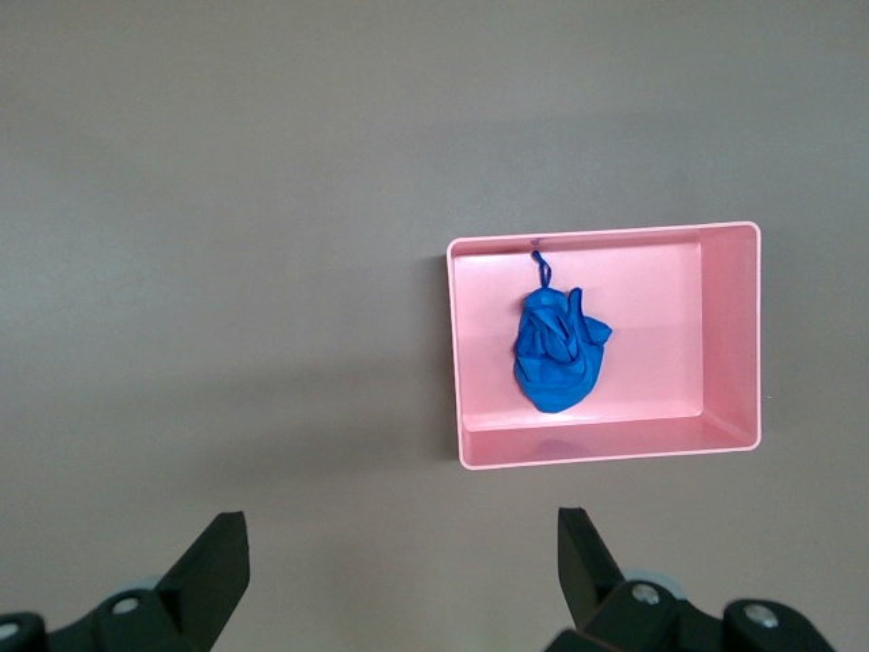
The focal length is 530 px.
Is the bright blue cloth wad on the left or right of the gripper as seen in the photo? Use a full sentence. -> From the hand's current position, the bright blue cloth wad is to the right.
How far does the hand need to go straight ahead to be even with the bright blue cloth wad? Answer in mm. Use a full sentence. -> Ignoring sideways offset, the bright blue cloth wad is ahead of the fingertips along the gripper's axis by 422 mm.
